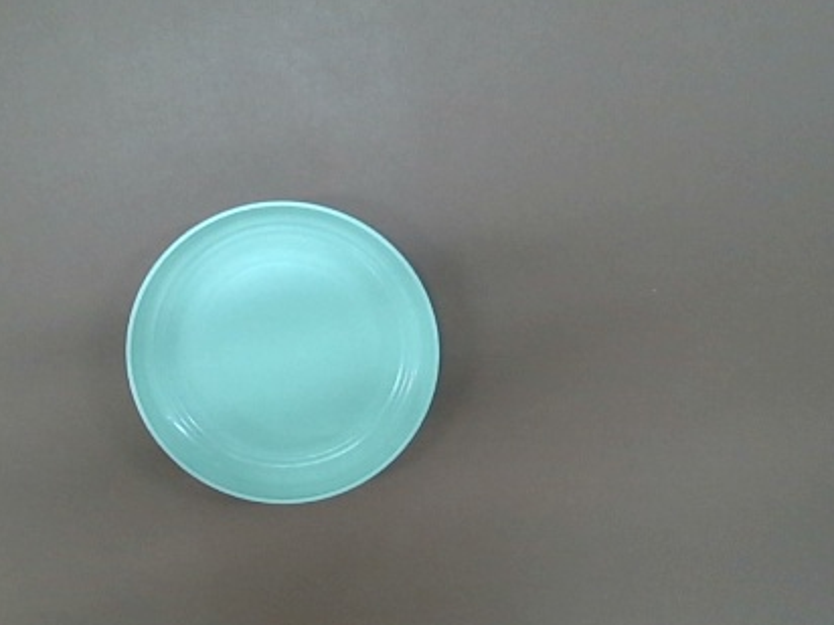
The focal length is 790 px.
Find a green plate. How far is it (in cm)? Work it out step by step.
Pixel: (282, 332)
Edge pixels: (128, 352), (438, 352)
Apparent span = 438 − 128 = 310 px
True span ≈ 19.7 cm
Depth = focal length × true span ÷ apparent span = 790 × 19.7 ÷ 310 = 50.2 cm
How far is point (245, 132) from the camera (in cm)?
48.6
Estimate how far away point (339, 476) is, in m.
0.526
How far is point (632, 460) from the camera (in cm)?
55.2
